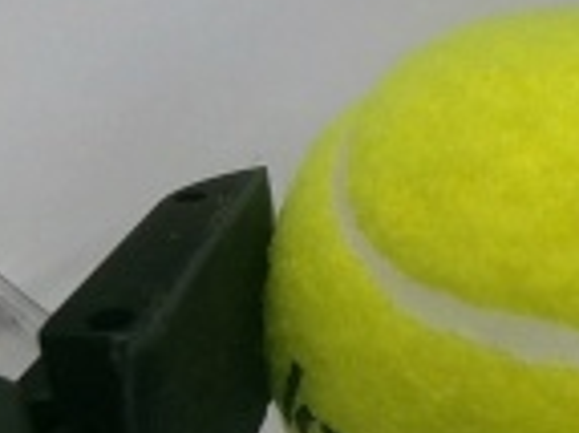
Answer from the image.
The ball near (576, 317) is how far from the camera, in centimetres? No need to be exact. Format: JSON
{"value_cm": 8}
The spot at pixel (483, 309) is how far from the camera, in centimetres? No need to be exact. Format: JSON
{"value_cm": 8}
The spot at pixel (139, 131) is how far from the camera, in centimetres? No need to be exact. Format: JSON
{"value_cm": 29}
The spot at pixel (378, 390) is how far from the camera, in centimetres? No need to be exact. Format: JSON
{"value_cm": 8}
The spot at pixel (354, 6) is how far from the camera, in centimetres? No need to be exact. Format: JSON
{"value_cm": 31}
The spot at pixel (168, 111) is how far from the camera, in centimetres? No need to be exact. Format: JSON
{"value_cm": 30}
